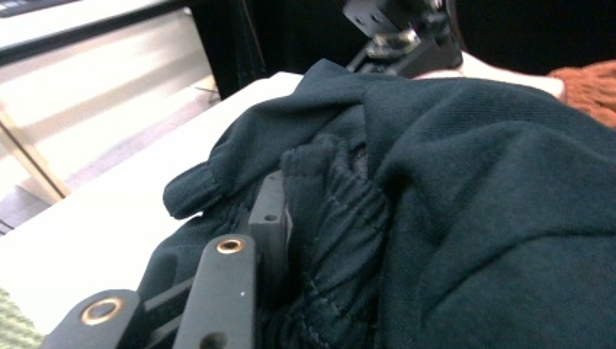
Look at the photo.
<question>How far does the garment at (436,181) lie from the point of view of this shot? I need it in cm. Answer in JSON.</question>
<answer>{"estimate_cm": 6.7}</answer>
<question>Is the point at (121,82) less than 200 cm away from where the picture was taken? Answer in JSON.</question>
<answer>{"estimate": true}</answer>
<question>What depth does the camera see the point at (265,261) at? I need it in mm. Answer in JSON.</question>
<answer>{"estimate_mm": 81}</answer>
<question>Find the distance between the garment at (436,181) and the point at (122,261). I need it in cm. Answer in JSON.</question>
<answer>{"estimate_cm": 35.4}</answer>
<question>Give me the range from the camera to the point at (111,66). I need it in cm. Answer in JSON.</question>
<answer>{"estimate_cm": 140.3}</answer>
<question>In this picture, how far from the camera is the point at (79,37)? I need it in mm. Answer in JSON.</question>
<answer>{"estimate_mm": 944}</answer>
